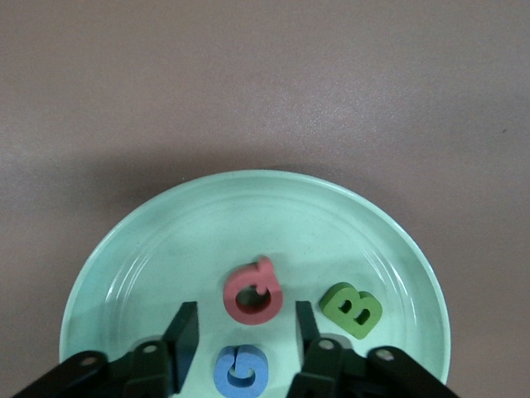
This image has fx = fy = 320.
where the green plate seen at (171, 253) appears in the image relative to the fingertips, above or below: above
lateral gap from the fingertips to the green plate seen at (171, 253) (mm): 41 to the left
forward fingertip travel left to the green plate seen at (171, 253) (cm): 1.4
